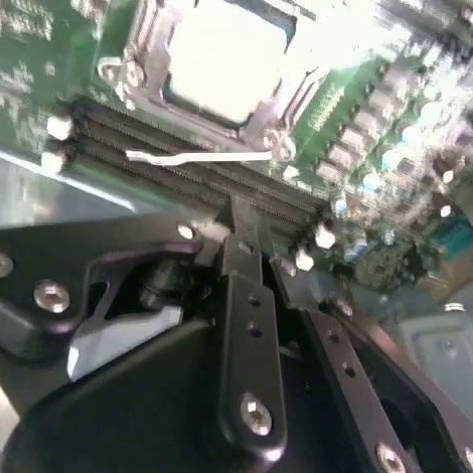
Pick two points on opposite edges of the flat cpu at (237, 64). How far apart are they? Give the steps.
Real size ≈ 4.8 cm
Edges: (174, 37), (277, 82)
Apparent size = √((277 − 174)² + (82 − 37)²) = 112 px
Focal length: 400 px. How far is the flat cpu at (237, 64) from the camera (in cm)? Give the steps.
Depth = focal length × real size / apparent size = 400 × 4.8 / 112 = 17.1 cm
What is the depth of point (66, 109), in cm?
18.4
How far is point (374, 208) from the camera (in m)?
0.225
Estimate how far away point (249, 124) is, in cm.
19.1
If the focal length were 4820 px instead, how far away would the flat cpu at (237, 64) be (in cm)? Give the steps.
Depth = focal length × real size / apparent size = 4820 × 4.8 / 112 = 206.6 cm
